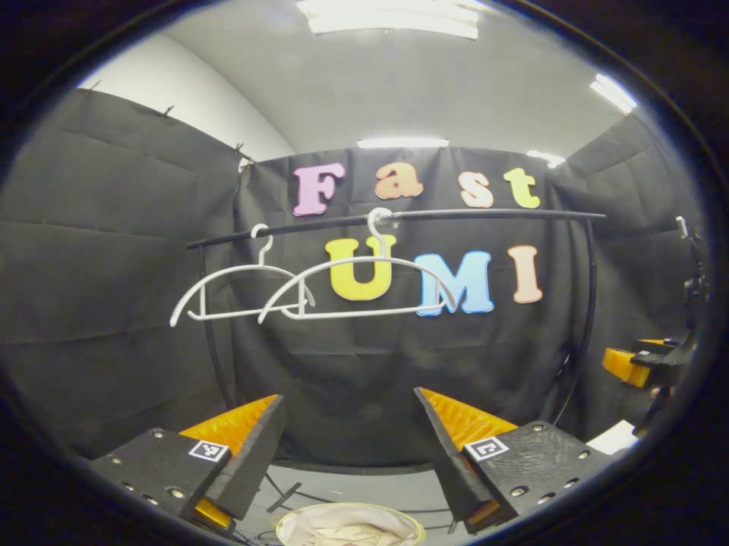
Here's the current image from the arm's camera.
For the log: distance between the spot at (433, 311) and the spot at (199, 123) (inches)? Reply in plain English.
Taking depth into account, the spot at (433, 311) and the spot at (199, 123) are 75.1 inches apart.
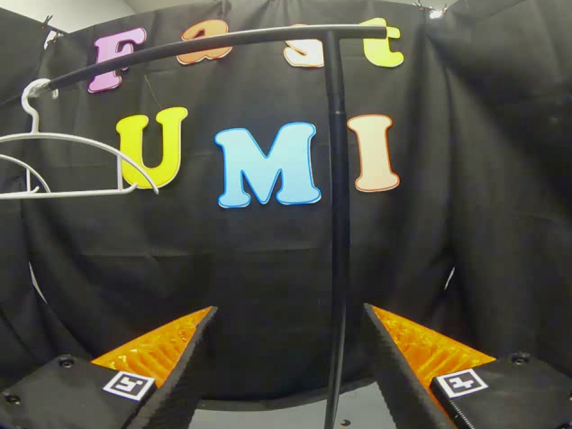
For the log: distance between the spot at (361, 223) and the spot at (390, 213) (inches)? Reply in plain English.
Taking depth into account, the spot at (361, 223) and the spot at (390, 213) are 5.1 inches apart.
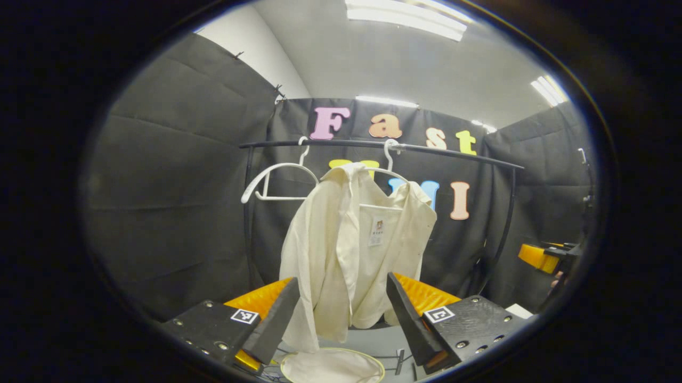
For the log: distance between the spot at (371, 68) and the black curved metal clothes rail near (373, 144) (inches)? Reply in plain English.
Taking depth into account, the spot at (371, 68) and the black curved metal clothes rail near (373, 144) are 88.0 inches apart.
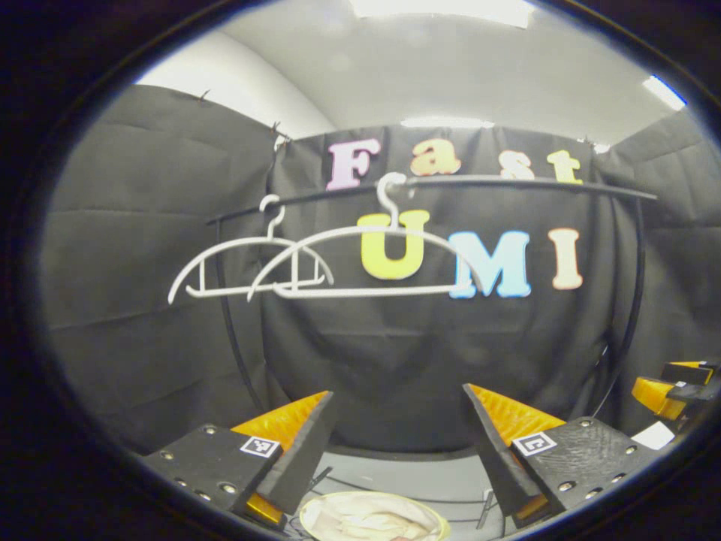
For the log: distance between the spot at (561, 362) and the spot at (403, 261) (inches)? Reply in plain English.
Taking depth into account, the spot at (561, 362) and the spot at (403, 261) are 34.6 inches apart.
